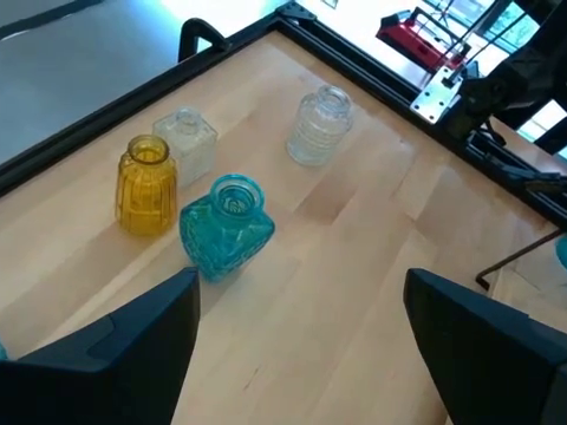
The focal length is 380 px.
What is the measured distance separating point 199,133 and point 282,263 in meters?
0.176

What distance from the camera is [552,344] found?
66 mm

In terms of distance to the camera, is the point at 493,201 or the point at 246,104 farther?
the point at 493,201

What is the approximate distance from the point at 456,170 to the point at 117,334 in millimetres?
669

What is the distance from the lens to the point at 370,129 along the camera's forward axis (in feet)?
2.078

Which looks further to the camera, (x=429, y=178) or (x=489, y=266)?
(x=429, y=178)

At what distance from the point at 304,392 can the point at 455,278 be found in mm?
270

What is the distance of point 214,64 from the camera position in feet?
1.958

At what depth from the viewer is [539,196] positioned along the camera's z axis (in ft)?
2.124

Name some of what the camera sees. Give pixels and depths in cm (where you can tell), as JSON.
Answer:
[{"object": "squarish clear vase", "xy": [186, 139]}, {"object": "teal vase", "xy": [226, 228], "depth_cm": 33.3}, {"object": "amber vase", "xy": [147, 187], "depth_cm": 35.3}, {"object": "ribbed clear vase", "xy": [321, 124]}]

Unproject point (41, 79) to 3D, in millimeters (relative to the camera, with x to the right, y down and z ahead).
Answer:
(-1048, -576, 1601)

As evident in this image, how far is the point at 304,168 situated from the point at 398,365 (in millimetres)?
277

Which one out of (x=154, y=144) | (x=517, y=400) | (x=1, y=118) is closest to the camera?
(x=517, y=400)

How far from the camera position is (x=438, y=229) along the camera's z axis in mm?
560

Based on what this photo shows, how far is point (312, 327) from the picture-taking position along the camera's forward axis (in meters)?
0.417

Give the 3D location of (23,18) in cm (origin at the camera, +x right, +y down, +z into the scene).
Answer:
(-124.7, -92.9, 176.3)

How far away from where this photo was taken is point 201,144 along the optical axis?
41.9 cm

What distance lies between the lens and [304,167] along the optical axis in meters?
0.542
